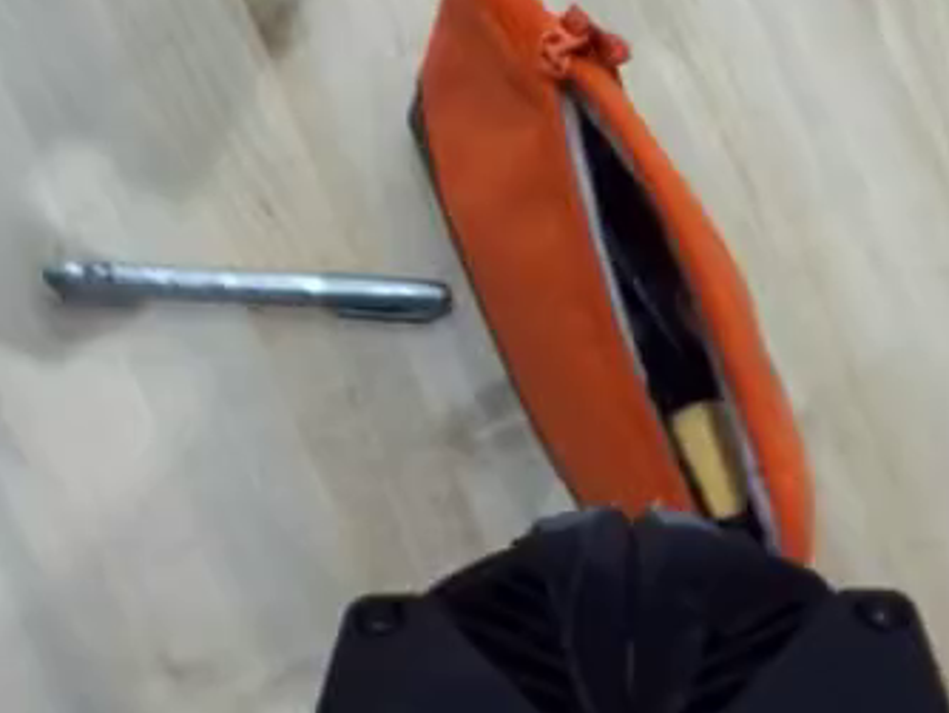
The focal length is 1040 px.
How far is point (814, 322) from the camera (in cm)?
40.9
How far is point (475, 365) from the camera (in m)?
0.392
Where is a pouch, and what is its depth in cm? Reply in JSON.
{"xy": [606, 279], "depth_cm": 30.4}
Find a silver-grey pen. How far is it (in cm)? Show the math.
Pixel: (373, 296)
Opposite edges: (46, 278), (449, 302)
Size in the image = sqrt((449 - 46)^2 + (302 - 278)^2) = 404 px
True size ≈ 14.2 cm
Depth = focal length * true size / size in the image = 1040 * 14.2 / 404 = 36.6 cm
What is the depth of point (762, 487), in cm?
32.0
